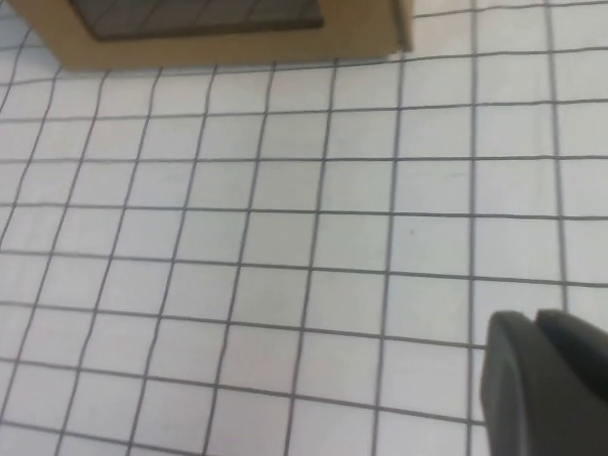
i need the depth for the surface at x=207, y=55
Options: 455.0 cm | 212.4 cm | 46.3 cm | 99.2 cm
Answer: 46.3 cm
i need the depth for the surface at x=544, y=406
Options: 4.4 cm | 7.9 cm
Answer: 7.9 cm
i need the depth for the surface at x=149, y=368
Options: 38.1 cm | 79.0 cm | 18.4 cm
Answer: 38.1 cm
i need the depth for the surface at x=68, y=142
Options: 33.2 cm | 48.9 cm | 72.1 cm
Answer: 48.9 cm
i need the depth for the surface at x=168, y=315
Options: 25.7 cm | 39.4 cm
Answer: 39.4 cm
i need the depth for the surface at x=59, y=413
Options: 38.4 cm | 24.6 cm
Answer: 38.4 cm
